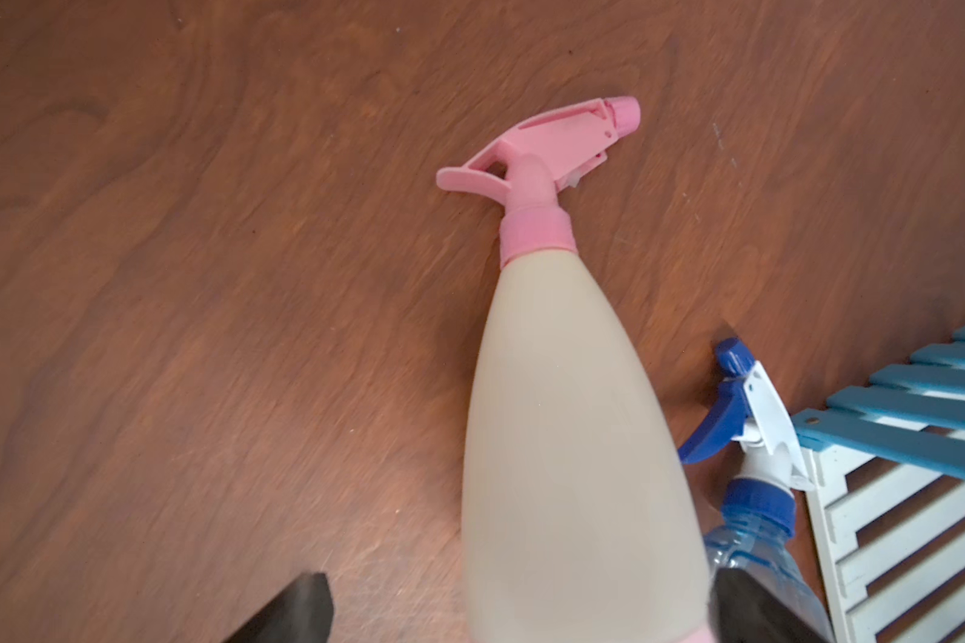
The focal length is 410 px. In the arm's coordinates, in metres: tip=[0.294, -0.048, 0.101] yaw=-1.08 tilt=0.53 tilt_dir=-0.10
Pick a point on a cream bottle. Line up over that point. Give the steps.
Cream bottle: at (581, 482)
Spot straight below the gripper: (504, 546)
Gap right in the picture ≈ 0.022 m
Gap up in the picture ≈ 0.016 m
Picture right, in the arm's axes = (cos(yaw), sin(yaw)) = (cos(-1.08), sin(-1.08)) = (0.471, -0.882)
Picture up, in the arm's axes = (-sin(yaw), cos(yaw)) = (0.882, 0.471)
Move = gap right × picture right + gap up × picture up = 0.022 × (0.471, -0.882) + 0.016 × (0.882, 0.471) = (0.024, -0.012) m
Target = tip + move = (0.294, -0.048) + (0.024, -0.012) = (0.318, -0.060) m
Length of the move = √(0.024² + (-0.012)²) = 0.027 m
Lined up already (within 0.02 m)? 0.027 ≥ 0.02, so no
